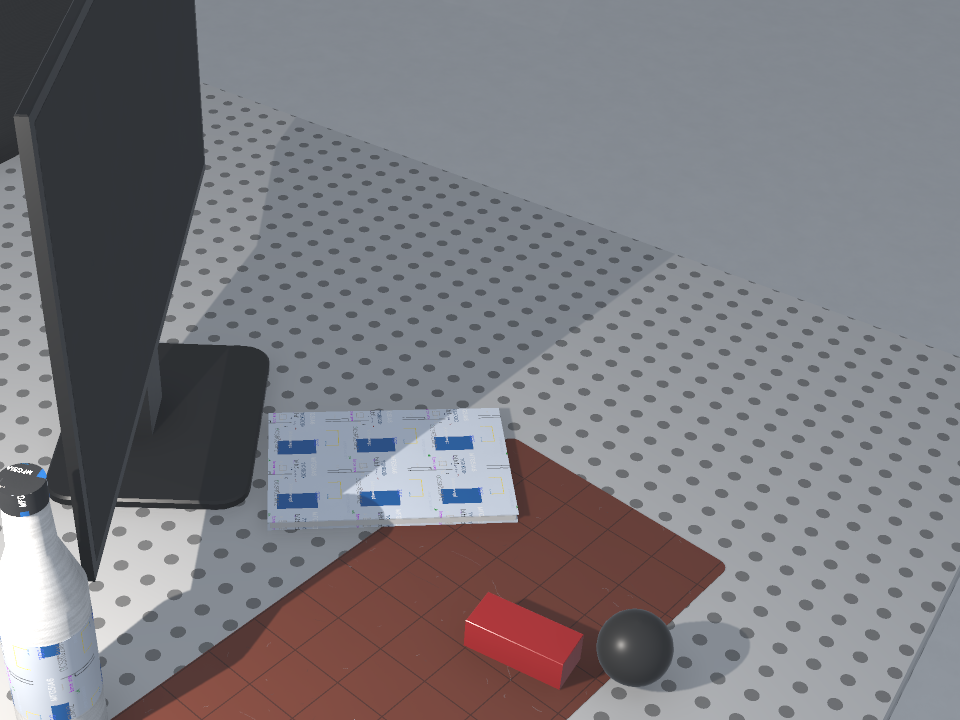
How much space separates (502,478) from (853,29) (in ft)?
11.666

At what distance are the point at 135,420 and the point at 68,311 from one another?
0.814 feet

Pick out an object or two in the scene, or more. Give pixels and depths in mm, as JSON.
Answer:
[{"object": "monitor", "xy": [121, 270], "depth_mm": 1035}, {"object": "bottle", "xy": [44, 609], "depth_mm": 898}]

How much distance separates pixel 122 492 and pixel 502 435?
13.01 inches

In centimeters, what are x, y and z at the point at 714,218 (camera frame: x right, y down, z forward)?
(56.4, -34.1, 344.9)

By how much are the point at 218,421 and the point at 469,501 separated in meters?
0.240

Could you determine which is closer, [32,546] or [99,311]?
[32,546]

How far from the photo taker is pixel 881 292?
3.231 m

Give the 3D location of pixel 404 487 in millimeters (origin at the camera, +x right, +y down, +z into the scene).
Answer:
(-64, 108, 1211)

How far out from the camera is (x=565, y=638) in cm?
106.1

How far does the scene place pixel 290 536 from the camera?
1169 millimetres

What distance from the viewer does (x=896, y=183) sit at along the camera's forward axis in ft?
11.948

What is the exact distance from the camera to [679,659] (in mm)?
1089

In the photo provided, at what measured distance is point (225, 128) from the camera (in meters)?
1.716

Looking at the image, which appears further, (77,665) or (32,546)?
(77,665)

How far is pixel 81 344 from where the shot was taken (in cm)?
91.5

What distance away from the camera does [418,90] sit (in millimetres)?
3900

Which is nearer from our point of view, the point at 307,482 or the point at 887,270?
the point at 307,482
